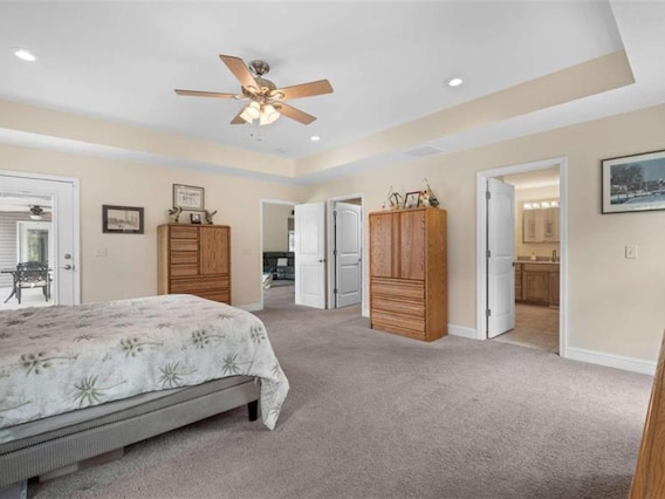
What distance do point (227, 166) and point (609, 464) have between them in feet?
17.1

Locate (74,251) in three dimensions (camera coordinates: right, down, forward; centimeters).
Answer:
(-330, 2, 432)

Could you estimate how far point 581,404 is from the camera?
2456 mm

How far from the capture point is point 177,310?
97.8 inches

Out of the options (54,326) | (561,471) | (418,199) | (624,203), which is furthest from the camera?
(418,199)

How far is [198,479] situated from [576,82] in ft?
13.1

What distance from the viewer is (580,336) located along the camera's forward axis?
339 cm

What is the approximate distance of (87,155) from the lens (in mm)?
4407

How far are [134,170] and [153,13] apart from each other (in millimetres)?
3079

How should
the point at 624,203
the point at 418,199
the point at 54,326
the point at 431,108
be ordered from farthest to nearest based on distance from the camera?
1. the point at 418,199
2. the point at 431,108
3. the point at 624,203
4. the point at 54,326

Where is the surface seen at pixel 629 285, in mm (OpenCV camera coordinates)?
(2785, 334, 3106)

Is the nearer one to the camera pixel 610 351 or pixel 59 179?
pixel 610 351

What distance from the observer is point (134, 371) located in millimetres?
1782

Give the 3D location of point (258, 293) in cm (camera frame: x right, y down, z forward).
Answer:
(-135, 80, 612)

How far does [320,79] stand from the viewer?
3.13m

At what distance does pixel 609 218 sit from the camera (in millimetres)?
3195

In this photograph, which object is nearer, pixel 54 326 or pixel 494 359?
pixel 54 326

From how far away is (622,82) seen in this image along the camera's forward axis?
262 cm

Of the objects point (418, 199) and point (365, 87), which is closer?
point (365, 87)

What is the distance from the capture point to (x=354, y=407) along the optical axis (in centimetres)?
247

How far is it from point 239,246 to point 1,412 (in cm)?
449

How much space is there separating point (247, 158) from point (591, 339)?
5061 millimetres

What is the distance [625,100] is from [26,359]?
4.52 m
